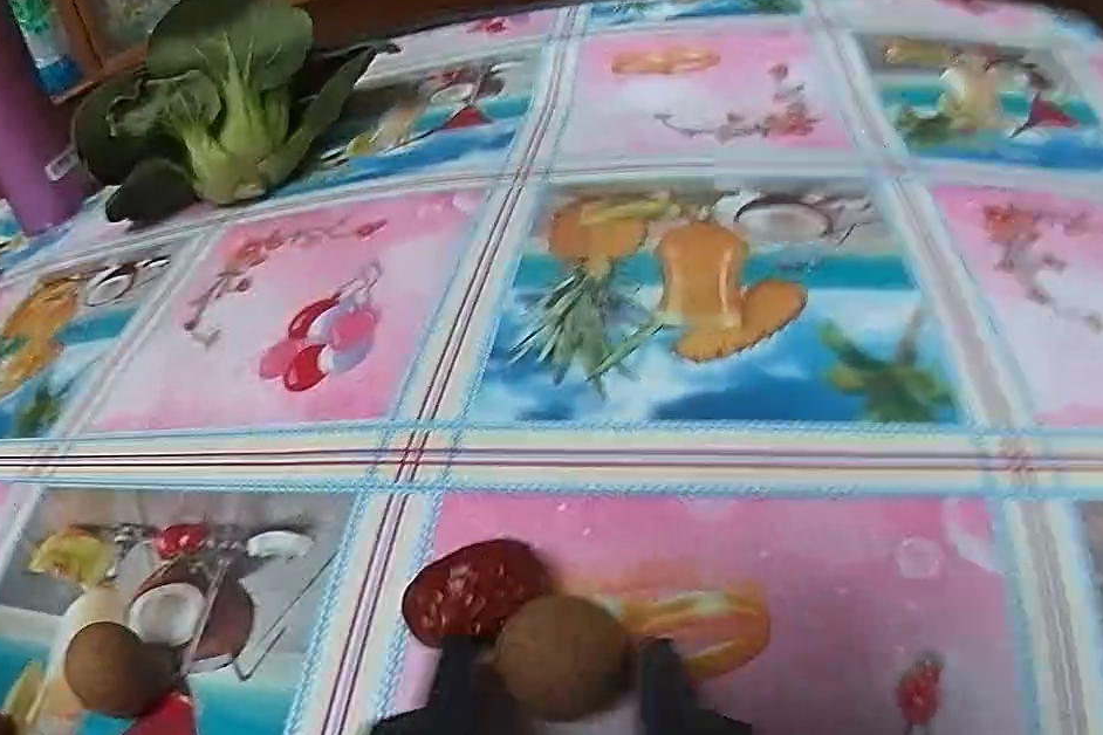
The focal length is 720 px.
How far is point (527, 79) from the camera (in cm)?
32.9
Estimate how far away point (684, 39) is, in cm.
32.5
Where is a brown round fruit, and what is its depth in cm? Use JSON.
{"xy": [561, 653], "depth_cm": 11.6}
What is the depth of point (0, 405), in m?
0.238
